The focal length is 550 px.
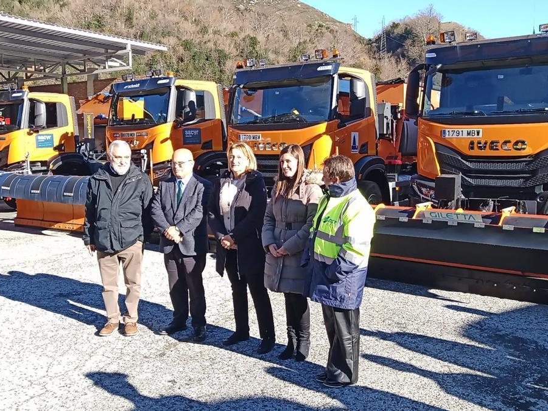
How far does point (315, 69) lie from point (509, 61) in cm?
253

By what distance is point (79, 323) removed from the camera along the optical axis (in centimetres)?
509

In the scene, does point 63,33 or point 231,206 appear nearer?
point 231,206

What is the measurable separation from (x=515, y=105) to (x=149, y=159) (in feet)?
20.1

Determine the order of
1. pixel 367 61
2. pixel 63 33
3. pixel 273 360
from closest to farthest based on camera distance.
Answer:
1. pixel 273 360
2. pixel 63 33
3. pixel 367 61

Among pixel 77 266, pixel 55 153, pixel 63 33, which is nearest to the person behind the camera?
pixel 77 266

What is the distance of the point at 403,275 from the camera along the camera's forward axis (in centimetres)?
584

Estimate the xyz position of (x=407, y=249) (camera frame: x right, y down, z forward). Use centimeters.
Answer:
(134, 45, 558)

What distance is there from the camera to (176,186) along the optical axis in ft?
15.1

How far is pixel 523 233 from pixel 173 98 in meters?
6.62

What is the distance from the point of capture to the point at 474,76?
6089 millimetres

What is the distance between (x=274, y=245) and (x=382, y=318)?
5.41ft

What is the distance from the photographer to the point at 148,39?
35005mm

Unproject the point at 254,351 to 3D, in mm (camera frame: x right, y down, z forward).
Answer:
(-156, 1144, 4355)

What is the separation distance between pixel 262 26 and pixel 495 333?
40.3 metres

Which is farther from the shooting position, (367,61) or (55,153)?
(367,61)

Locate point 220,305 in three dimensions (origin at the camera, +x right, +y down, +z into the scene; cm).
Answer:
(-53, 100, 555)

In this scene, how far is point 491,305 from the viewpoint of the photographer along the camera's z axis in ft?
17.4

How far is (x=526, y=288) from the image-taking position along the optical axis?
5.05 meters

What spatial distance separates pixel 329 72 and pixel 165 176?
11.8ft

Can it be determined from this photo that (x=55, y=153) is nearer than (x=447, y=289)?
No

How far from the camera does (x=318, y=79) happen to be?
24.7 feet

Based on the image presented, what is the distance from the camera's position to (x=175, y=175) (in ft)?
15.0
